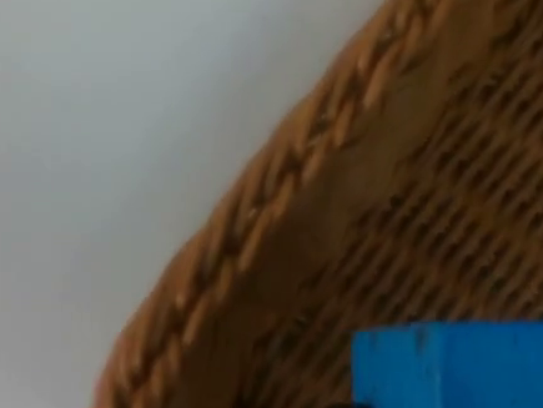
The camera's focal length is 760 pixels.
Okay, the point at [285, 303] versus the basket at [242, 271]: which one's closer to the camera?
The basket at [242, 271].

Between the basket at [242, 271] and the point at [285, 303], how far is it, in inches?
1.9 inches.

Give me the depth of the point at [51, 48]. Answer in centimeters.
23.7 centimeters.

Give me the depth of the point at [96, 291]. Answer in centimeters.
22.5 centimeters.

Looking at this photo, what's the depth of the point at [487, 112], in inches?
9.6 inches.

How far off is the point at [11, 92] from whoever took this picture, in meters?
0.233 meters.

